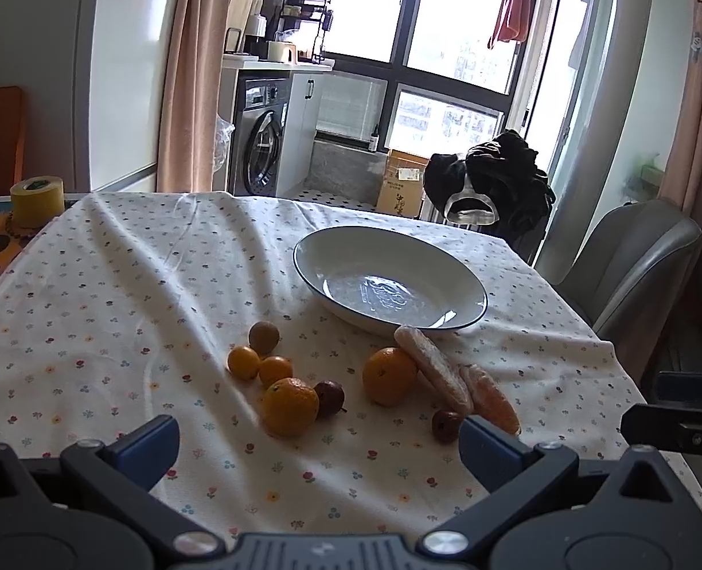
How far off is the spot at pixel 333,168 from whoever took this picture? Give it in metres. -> About 2.970 m
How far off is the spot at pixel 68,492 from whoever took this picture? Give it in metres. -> About 0.069 m
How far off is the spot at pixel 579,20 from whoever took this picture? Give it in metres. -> About 1.691 m
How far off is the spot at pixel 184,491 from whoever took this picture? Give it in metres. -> About 0.218 m
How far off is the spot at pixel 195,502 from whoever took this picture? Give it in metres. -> About 0.214 m
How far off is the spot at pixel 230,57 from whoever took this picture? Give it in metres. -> About 1.478 m
